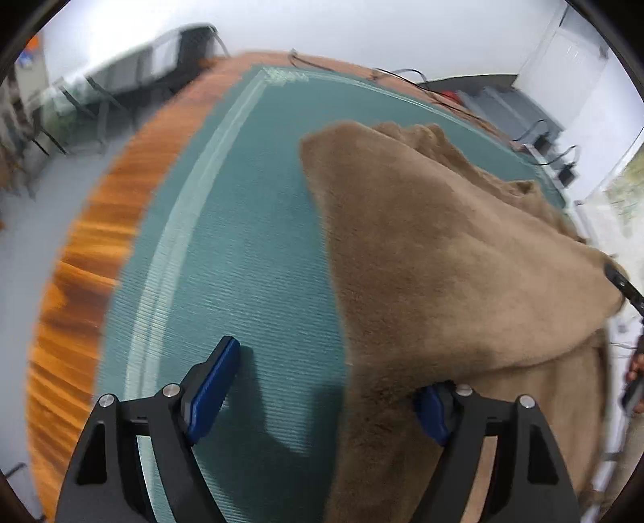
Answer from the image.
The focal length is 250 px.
Give an estimate of the distance between the spot at [136, 257] and the spot at [331, 472]. Answer in mm.
179 millimeters
What's the range from the camera to the spot at [160, 158] (mm)?
183 millimeters
What distance separates the spot at [160, 158] from the spot at [265, 388] (mm)?
221 millimeters
Tell which is farther away: the spot at [331, 472] or the spot at [182, 256].
the spot at [182, 256]
Compute the depth of the spot at [136, 257] in camera coordinates. Answer in mm.
135 millimeters
Tell me the distance between the spot at [182, 256] and the spot at [307, 304]. Answer in mm.
85 millimeters
Depth reading at the spot at [307, 304] (mm)?
143 millimeters
